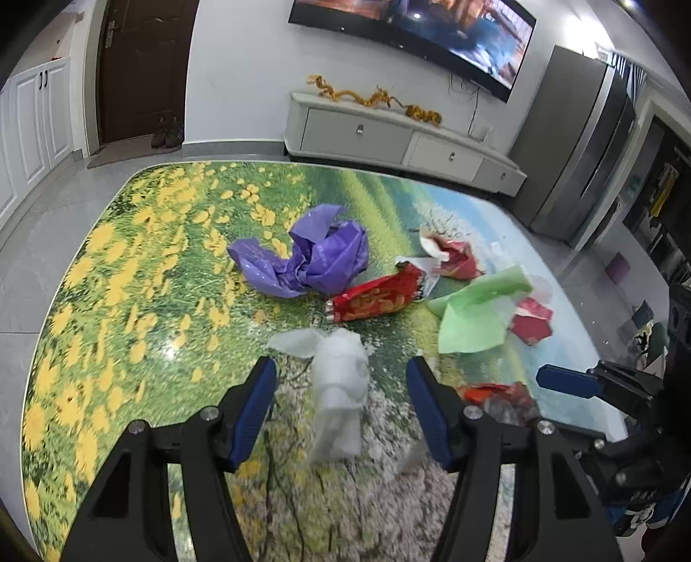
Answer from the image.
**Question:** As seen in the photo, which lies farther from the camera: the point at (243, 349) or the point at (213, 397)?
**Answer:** The point at (243, 349)

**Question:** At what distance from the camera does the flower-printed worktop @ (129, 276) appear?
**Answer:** 151 mm

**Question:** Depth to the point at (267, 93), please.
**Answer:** 1100 mm

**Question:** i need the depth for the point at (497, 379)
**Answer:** 168 mm

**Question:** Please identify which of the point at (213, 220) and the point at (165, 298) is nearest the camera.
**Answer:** The point at (165, 298)

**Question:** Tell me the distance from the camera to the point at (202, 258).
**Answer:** 179 mm

